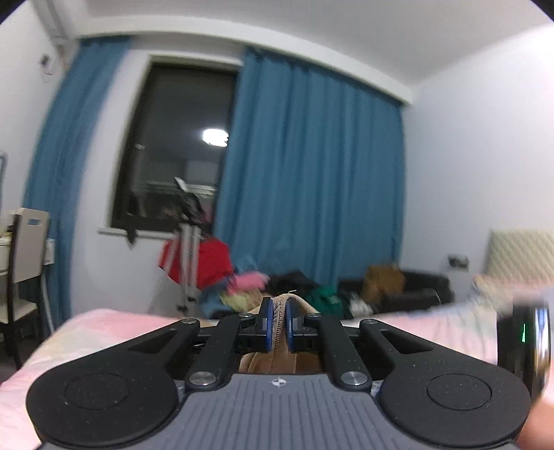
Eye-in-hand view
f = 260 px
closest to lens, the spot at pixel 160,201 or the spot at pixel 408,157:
spot at pixel 160,201
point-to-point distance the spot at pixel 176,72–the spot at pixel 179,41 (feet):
1
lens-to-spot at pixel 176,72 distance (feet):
5
